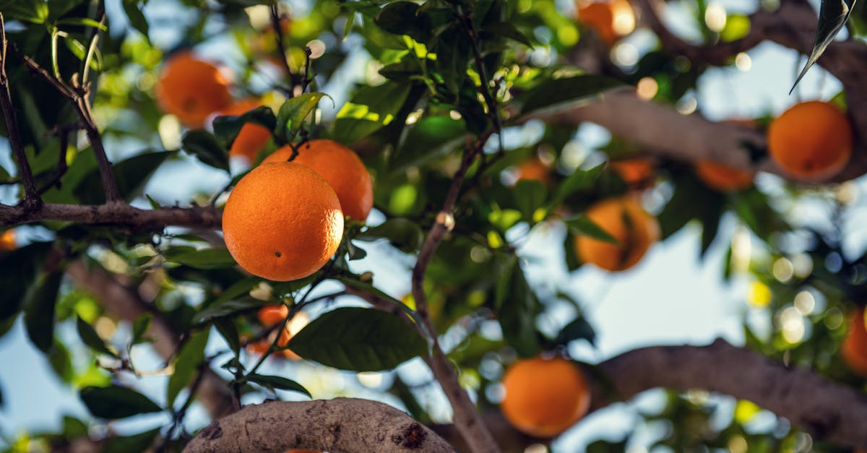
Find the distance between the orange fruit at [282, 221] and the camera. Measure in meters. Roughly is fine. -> 0.61 meters
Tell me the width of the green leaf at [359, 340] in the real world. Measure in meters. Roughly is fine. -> 0.04 meters
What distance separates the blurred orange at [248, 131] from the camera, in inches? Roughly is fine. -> 39 inches
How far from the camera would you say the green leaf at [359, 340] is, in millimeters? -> 710 millimeters
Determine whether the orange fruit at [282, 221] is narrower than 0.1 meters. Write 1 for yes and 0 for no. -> 1
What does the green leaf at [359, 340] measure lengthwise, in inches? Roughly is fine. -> 4 inches
